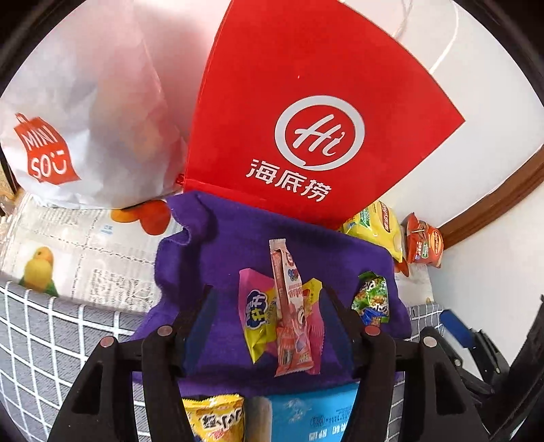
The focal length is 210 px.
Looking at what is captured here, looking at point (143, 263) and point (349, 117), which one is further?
point (143, 263)

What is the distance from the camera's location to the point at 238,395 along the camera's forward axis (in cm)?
14.3

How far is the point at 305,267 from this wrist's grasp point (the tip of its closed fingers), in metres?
0.159

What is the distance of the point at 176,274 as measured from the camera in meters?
0.177

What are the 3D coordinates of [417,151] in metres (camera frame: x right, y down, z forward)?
(0.155, -0.087, 0.163)

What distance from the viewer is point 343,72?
0.113m

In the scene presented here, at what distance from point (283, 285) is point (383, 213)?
303mm

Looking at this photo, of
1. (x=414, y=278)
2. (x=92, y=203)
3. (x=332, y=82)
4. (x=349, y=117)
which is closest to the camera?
(x=332, y=82)

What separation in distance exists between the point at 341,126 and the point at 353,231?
19.6 cm

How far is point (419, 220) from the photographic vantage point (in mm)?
436

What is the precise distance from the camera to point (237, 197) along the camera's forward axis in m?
0.244

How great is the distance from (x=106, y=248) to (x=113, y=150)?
11.5cm

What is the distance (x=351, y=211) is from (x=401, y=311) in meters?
0.187

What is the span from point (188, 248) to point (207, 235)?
45 mm

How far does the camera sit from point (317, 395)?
0.157 m

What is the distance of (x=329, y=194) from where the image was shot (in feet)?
0.774

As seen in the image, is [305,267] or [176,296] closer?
[176,296]

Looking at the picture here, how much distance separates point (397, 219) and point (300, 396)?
1.559ft

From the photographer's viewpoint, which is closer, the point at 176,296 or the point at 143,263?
the point at 176,296

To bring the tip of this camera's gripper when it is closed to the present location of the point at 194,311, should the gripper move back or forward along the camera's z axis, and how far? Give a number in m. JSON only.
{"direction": "back", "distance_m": 0.043}

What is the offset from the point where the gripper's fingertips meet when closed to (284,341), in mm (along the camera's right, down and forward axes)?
(14, 53, 29)

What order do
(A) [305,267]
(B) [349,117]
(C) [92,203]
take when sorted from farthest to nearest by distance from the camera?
(A) [305,267] > (C) [92,203] > (B) [349,117]

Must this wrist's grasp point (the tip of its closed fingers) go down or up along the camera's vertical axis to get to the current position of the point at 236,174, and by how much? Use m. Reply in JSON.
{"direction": "up", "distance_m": 0.100}

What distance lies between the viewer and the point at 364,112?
5.55 inches

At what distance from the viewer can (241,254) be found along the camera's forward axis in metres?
0.254

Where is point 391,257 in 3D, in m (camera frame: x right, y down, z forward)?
(0.221, 0.039, 0.329)

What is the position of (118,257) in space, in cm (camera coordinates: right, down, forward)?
(-16.7, 2.5, 19.1)
